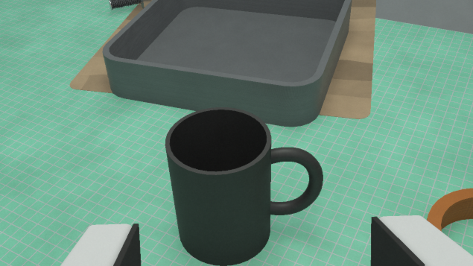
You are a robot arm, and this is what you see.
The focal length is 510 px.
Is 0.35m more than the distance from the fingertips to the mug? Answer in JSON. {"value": true}
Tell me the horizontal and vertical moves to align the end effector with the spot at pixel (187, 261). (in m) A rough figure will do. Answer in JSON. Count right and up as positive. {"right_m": -0.03, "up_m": -0.09}
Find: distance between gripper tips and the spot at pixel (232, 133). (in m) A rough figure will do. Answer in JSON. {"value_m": 0.23}
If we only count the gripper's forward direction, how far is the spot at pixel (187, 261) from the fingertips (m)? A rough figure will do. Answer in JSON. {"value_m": 0.21}
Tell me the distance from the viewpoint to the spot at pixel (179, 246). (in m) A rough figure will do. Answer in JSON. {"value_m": 0.39}
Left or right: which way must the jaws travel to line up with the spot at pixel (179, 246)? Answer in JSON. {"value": "left"}
